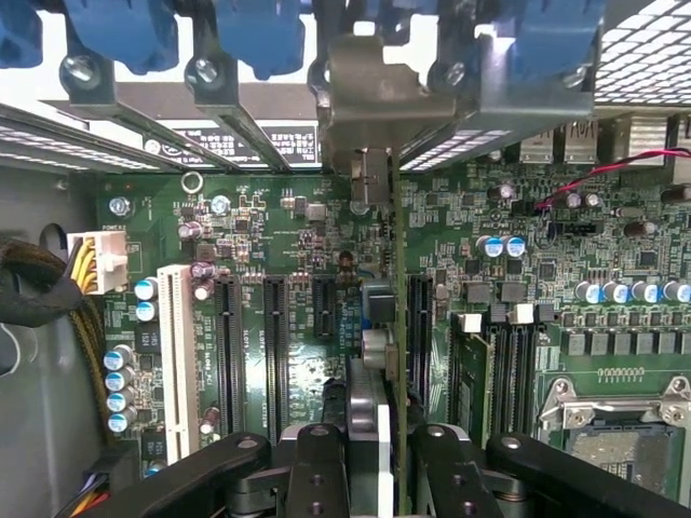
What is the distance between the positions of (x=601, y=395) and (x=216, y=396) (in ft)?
0.575

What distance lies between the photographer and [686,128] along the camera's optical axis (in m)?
0.153

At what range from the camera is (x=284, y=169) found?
0.173 meters

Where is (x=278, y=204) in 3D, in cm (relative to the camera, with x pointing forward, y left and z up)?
(17.9, 2.8, 2.5)

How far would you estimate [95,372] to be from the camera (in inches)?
7.06

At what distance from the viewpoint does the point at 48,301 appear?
5.14 inches

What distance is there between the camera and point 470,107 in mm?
74

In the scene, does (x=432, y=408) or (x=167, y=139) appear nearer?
(x=167, y=139)

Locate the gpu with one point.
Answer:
(401, 326)

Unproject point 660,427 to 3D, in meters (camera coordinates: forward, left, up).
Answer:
(0.194, -0.146, -0.076)

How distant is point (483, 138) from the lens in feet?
0.316

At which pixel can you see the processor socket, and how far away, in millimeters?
(615, 431), 194 millimeters

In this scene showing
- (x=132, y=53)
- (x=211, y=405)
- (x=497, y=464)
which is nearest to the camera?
(x=132, y=53)

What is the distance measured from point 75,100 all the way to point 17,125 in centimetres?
2.6

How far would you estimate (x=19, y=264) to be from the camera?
13.3cm

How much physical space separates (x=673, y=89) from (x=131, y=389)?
0.227m

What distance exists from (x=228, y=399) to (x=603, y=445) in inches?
6.78

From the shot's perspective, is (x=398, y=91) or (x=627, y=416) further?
(x=627, y=416)

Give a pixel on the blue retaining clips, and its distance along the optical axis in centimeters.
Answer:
(259, 33), 6.0 centimeters

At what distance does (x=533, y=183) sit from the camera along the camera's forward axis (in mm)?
183
